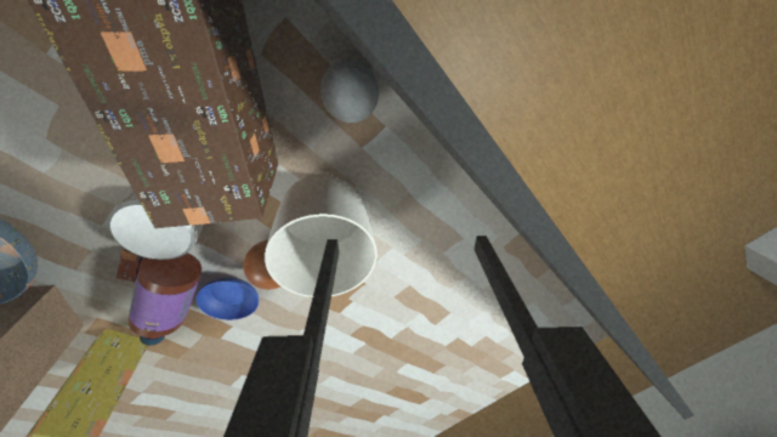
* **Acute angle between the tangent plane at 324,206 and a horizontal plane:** 89°
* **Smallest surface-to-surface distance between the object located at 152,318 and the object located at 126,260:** 1.4cm
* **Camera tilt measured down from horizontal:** 54°
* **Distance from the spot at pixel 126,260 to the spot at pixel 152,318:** 8.2cm
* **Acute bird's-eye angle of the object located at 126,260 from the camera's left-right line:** 59°
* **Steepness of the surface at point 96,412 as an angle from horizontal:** 90°
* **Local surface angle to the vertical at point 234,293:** 90°
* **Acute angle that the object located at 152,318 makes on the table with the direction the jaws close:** 59°
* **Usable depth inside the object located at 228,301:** 2.0cm
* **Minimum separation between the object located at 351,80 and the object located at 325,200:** 7.7cm
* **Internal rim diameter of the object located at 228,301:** 8.0cm
